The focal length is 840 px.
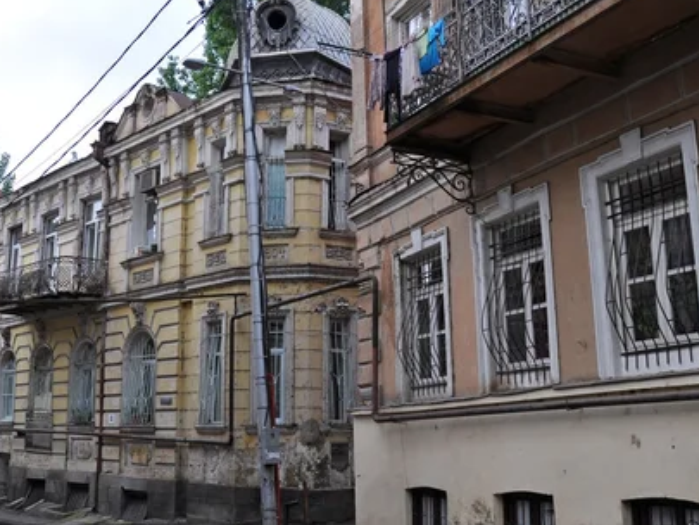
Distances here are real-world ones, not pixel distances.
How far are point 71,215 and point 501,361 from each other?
1624 centimetres

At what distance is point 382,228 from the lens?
1212cm

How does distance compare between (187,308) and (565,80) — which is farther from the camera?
(187,308)

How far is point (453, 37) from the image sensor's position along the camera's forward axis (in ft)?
30.7

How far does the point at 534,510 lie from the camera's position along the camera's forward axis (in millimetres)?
8883

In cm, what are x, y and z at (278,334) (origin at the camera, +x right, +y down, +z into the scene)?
(-145, 147, 1724)

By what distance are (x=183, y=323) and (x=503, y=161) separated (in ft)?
34.3

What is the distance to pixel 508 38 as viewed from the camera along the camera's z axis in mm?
8549

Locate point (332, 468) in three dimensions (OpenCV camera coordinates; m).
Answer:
(-0.35, 4.10, 16.71)

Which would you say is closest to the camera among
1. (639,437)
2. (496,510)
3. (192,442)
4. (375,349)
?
(639,437)

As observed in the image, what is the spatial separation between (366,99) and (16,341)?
50.8ft

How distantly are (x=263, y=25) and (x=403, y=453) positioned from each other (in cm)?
1250

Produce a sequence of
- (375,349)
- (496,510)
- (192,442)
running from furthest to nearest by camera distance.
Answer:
(192,442)
(375,349)
(496,510)

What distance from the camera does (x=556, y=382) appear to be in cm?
855

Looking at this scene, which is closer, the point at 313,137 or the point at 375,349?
the point at 375,349

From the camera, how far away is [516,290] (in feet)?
31.4

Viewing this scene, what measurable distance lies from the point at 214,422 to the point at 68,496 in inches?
226

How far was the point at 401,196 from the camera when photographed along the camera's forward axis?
11649 millimetres

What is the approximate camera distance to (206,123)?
18787 mm

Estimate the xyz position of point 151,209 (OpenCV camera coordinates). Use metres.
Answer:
(-4.86, -1.29, 20.52)

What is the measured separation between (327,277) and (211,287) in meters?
2.54

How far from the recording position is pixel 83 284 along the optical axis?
68.0 ft

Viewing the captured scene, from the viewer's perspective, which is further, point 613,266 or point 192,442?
point 192,442
